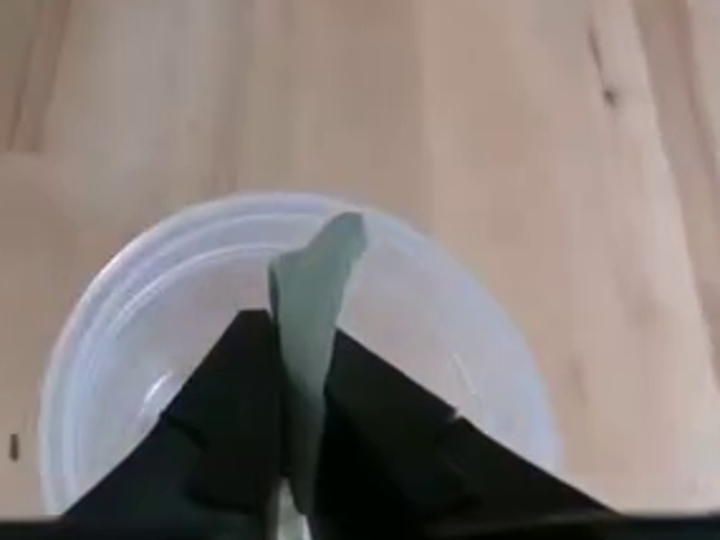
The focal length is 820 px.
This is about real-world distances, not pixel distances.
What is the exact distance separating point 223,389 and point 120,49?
7.89 inches

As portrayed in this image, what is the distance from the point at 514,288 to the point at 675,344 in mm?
52

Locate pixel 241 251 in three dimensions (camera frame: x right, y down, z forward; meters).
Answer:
(-0.028, -0.005, 0.192)

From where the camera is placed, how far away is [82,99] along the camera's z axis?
0.24 metres

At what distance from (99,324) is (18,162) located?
0.09 metres

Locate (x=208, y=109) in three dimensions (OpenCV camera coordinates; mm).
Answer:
(-48, -51, 253)

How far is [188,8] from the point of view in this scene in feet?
0.88

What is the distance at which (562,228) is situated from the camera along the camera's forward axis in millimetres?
275

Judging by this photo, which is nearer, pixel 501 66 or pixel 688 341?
pixel 688 341

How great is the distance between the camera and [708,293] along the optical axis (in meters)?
0.28

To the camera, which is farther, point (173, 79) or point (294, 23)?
point (294, 23)

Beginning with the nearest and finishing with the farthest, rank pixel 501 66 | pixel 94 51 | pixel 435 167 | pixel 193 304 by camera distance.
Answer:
1. pixel 193 304
2. pixel 94 51
3. pixel 435 167
4. pixel 501 66

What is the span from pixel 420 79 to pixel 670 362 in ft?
0.39

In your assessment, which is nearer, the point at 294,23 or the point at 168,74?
the point at 168,74

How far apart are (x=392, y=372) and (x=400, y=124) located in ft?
0.64

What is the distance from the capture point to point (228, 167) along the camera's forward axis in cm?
24.7

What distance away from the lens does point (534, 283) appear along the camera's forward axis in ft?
0.86

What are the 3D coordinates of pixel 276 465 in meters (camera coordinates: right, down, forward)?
(-0.008, 0.017, 0.073)

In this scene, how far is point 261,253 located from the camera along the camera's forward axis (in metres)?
0.19

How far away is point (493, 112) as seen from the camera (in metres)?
0.29

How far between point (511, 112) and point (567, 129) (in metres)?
0.02

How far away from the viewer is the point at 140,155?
239mm

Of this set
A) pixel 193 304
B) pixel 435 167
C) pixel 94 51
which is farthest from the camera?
pixel 435 167
